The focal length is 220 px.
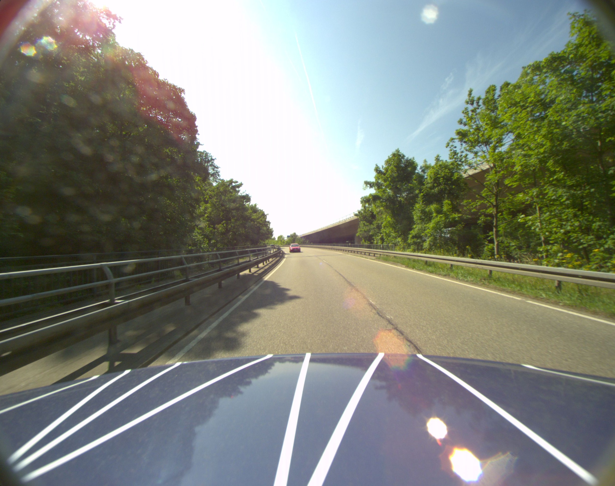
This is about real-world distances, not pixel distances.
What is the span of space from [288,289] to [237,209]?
23708 millimetres

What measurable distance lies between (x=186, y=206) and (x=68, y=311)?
16315 mm

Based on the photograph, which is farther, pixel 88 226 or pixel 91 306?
pixel 88 226

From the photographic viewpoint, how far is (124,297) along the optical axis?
6.22m

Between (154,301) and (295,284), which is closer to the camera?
(154,301)

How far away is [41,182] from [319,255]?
14.4 metres

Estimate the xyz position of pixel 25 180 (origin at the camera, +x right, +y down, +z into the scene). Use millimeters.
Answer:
(-11581, -2655, 8838)

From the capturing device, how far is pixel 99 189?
36.6ft

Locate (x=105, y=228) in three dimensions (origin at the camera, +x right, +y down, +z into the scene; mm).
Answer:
(-10144, -853, 10767)

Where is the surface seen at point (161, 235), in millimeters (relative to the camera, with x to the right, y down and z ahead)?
(-10217, -702, 15035)

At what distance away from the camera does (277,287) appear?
27.0 feet

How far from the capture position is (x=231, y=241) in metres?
28.6

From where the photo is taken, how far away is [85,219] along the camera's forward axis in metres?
10.0

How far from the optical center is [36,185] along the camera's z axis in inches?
358

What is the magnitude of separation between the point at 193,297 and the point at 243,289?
275 cm

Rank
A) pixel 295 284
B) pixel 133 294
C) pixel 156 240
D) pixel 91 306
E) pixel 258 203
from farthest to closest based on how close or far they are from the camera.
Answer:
pixel 258 203
pixel 156 240
pixel 295 284
pixel 133 294
pixel 91 306

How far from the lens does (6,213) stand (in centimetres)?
1392

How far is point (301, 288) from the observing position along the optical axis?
787 centimetres

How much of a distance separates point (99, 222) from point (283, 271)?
9297mm

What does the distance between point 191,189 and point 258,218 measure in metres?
17.9

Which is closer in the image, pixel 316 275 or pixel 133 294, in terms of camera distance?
pixel 133 294

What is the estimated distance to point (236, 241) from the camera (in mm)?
30552

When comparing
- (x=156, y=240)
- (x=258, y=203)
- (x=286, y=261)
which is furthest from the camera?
(x=258, y=203)
